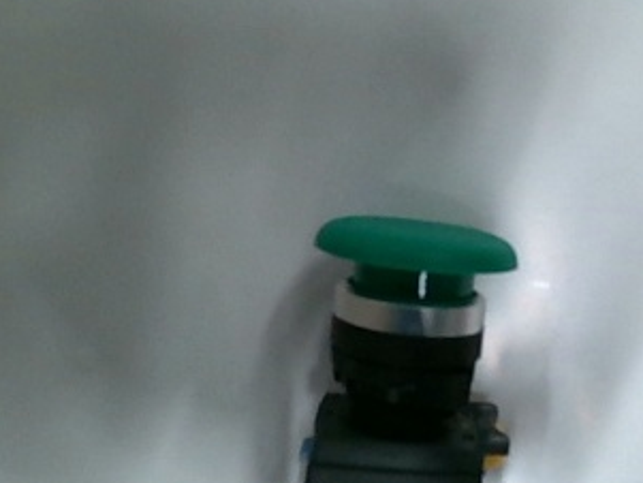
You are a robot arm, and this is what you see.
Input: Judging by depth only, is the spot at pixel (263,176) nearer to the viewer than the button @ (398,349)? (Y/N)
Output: N
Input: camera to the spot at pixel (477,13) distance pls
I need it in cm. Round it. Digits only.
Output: 18
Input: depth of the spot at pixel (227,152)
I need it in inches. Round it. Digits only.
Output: 7
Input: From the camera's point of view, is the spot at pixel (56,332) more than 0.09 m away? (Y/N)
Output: Y
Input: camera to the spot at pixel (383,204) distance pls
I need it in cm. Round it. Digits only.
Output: 19
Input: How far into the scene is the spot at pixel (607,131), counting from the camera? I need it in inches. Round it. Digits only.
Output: 7
